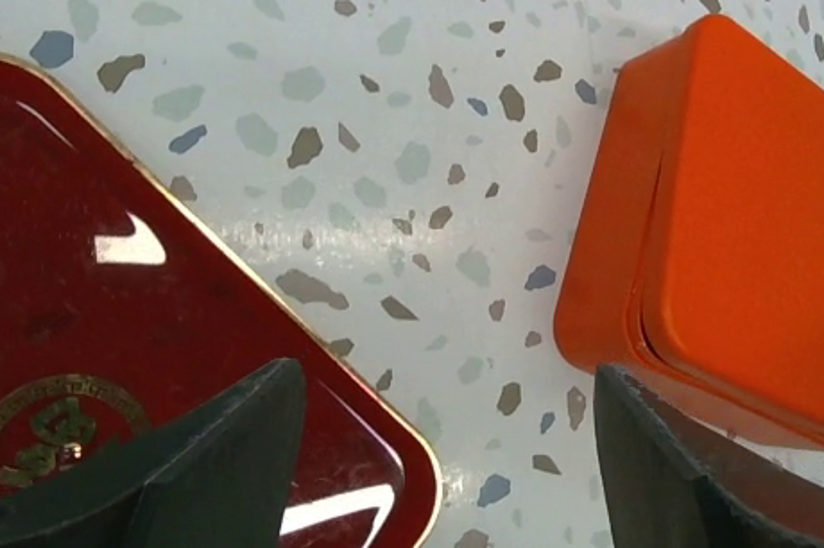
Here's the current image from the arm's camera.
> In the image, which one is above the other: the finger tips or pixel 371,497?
the finger tips
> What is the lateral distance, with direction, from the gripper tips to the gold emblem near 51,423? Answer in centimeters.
13.8 centimeters left
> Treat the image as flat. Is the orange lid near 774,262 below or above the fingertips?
above
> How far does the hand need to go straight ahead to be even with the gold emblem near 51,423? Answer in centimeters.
3.6 centimeters
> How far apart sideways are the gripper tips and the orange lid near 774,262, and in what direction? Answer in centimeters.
14.6 centimeters right
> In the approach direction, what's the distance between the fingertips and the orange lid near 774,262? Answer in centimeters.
13.9 centimeters
